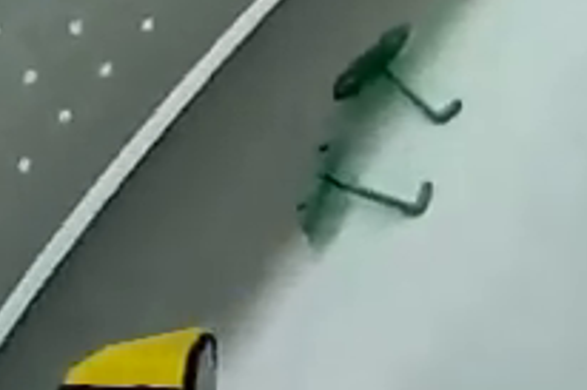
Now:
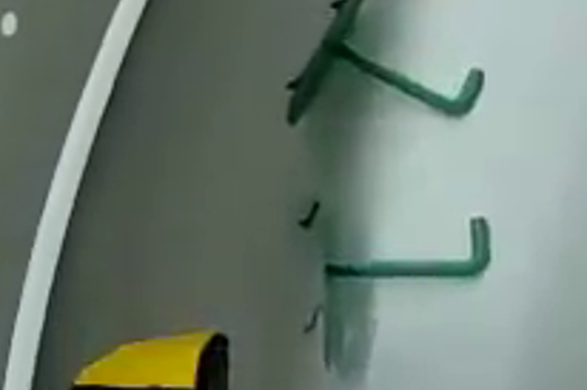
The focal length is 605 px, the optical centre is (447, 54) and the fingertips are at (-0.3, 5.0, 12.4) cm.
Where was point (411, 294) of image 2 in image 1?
[373, 214]
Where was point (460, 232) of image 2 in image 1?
[415, 186]
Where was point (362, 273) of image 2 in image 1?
[346, 188]
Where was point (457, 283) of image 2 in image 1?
[403, 215]
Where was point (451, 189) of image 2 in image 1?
[421, 162]
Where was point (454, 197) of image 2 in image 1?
[420, 167]
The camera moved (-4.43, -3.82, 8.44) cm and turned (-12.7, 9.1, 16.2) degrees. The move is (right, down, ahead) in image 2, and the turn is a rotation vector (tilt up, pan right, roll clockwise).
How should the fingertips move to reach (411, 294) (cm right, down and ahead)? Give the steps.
Match in image 1: (373, 214)
Lens distortion: noticeable, but triangulation still works here
Without the rotation = (373, 214) rotated by (12.7, -9.1, -16.2) degrees = (307, 108)
Shift in y = 108 - 294 = -186 px
Pixels from centre = 108 - 54 = 54 px
Depth = (focal length * move down - pixels from centre * move ahead) / shift = (605 * (-3.82) - 54 * 8.44) / (-186) = (-2311.1 - 455.76) / (-186) = -2766.86 / (-186) = 14.9 cm
Right of the camera: about -0.9 cm
Down from the camera: about 6.3 cm
From the fingertips = (right, down, depth) - fingertips = (-0.9, 6.3, 14.9) - (-0.3, 5.0, 12.4) = (-0.6, 1.3, 2.5) cm
Would closing now pinch that exact spot? no
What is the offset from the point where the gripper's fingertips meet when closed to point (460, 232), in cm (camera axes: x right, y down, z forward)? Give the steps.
Match in image 1: (415, 186)
Lens distortion: small
Without the rotation = (415, 186) rotated by (12.7, -9.1, -16.2) degrees = (339, 70)
Shift in y = 70 - 232 = -162 px
Pixels from centre = 70 - 54 = 16 px
Depth = (focal length * move down - pixels from centre * move ahead) / shift = (605 * (-3.82) - 16 * 8.44) / (-162) = (-2311.1 - 135.04) / (-162) = -2446.14 / (-162) = 15.1 cm
Right of the camera: about 0.3 cm
Down from the camera: about 4.6 cm
From the fingertips = (right, down, depth) - fingertips = (0.3, 4.6, 15.1) - (-0.3, 5.0, 12.4) = (0.6, -0.4, 2.7) cm
Would closing now pinch that exact spot? no
